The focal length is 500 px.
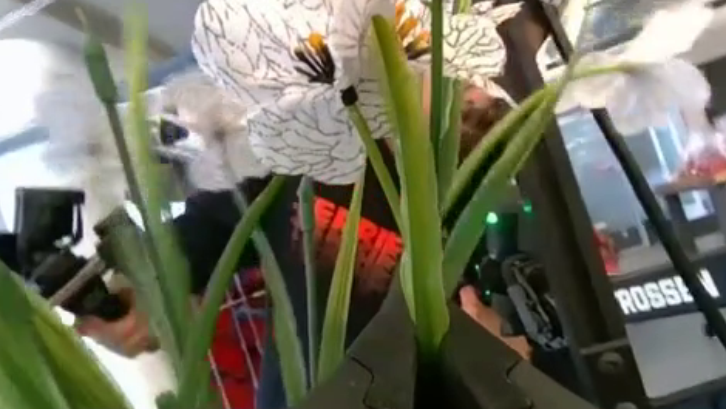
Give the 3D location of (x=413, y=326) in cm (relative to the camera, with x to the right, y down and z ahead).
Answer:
(0.8, 2.0, 8.3)

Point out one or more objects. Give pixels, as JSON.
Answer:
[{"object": "white flower", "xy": [323, 56]}]

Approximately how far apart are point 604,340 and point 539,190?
0.06m

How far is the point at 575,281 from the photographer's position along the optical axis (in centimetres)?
19.5

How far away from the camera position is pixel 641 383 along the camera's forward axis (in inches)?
7.28

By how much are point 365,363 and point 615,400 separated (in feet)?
0.52

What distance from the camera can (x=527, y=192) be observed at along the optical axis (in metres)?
0.20

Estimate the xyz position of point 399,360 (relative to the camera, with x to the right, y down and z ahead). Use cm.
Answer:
(0.5, 2.2, 7.0)

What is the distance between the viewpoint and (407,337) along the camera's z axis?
78 millimetres

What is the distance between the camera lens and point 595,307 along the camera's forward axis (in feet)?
0.63

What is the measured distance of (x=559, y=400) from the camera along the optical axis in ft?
0.19

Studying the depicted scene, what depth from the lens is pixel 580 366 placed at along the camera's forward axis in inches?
7.45

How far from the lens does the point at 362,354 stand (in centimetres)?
7.2
